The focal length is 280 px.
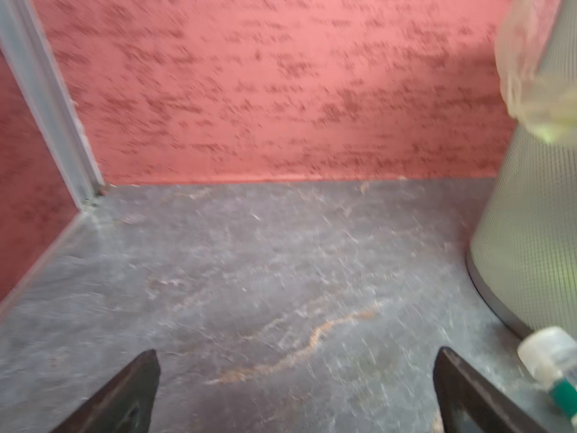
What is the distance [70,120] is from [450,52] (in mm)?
586

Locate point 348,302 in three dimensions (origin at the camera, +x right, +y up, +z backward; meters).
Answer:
(0.064, -0.085, -0.298)

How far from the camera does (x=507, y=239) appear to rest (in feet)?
0.855

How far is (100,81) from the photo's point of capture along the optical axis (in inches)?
16.16

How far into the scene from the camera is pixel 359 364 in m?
0.249

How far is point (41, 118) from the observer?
15.80 inches

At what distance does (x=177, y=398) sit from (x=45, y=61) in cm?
44.4

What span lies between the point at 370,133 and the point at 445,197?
15.8 cm

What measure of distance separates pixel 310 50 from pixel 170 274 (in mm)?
340

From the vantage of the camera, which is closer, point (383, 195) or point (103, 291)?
point (103, 291)

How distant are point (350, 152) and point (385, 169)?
3.03 inches

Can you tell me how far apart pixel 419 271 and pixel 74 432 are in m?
0.336

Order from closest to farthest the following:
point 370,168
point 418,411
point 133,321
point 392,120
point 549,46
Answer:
point 549,46
point 418,411
point 133,321
point 392,120
point 370,168

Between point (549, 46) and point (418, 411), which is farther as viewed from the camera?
point (418, 411)

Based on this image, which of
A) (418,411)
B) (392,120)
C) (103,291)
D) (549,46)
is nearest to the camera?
(549,46)

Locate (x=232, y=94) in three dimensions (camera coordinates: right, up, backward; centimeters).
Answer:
(-8.6, 17.7, -42.7)

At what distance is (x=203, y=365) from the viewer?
0.818 feet

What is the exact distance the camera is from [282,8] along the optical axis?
1.197 feet

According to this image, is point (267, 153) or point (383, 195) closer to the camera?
point (383, 195)

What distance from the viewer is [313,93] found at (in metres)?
0.430

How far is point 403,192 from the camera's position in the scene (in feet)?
1.505

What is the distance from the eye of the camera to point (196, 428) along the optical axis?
0.214 metres

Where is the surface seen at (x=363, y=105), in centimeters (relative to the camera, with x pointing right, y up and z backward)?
(12.3, 17.0, -44.5)
